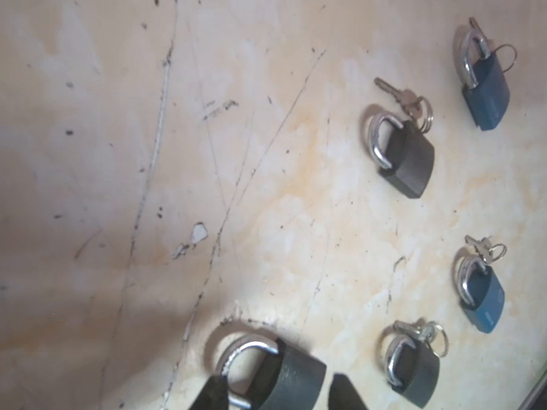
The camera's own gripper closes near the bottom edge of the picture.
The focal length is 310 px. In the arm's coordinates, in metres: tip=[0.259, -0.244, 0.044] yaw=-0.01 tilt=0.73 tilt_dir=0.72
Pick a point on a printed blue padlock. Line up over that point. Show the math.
Printed blue padlock: at (483, 301)
Where the gripper would land: (228, 357)
Error right in the picture ≈ 0.196 m
Error up in the picture ≈ -0.006 m (as if seen from straight overhead; perspective puts the point's pixel above the landing spot)
Picture right, in the arm's axes = (cos(yaw), sin(yaw)) = (cos(-0.01), sin(-0.01)) = (1.000, -0.010)
Picture up, in the arm's axes = (-sin(yaw), cos(yaw)) = (0.010, 1.000)
Move = error right × picture right + error up × picture up = 0.196 × (1.000, -0.010) + (-0.006) × (0.010, 1.000) = (0.196, -0.008) m
New position = tip + move = (0.259, -0.244) + (0.196, -0.008) = (0.455, -0.252) m
Distance to move = √(0.196² + (-0.008)²) = 0.196 m
Lined up already (within 0.02 m)? 0.196 ≥ 0.02, so no
